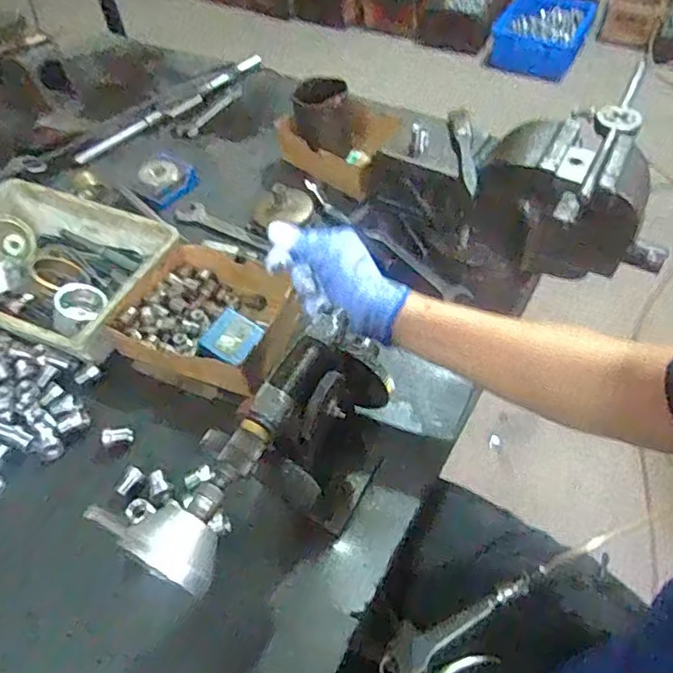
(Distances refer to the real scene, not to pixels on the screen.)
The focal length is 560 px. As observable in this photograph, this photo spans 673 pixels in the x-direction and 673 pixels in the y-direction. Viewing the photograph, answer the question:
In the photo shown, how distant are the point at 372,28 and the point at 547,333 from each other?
2.498 metres

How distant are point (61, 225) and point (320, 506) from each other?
470 mm

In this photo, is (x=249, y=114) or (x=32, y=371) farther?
(x=249, y=114)

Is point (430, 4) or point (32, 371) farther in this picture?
point (430, 4)

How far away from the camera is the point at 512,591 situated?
52.6cm

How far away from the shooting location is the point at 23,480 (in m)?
0.533

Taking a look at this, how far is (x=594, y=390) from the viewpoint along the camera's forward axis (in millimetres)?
416

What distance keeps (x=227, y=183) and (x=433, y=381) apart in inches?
16.61

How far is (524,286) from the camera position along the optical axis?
25.39 inches

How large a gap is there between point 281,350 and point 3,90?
2.132 feet

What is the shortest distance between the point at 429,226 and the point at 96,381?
1.319ft

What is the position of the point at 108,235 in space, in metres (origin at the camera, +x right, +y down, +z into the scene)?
(-0.265, -0.119, 0.665)

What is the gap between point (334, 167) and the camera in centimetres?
72.8

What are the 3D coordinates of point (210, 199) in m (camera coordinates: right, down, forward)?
(-0.169, -0.186, 0.755)

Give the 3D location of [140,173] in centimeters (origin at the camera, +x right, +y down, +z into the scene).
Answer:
(-26.2, -21.9, 75.4)

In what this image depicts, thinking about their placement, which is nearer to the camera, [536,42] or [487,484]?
[487,484]

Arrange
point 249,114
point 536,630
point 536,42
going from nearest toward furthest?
point 536,630 < point 249,114 < point 536,42

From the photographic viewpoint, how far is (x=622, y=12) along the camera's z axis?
220.0 cm

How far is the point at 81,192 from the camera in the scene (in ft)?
2.434

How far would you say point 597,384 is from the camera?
0.415 meters

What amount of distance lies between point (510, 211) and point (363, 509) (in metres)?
0.346

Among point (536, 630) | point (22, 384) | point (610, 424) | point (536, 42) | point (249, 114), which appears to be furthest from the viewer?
point (536, 42)

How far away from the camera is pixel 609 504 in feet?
3.489
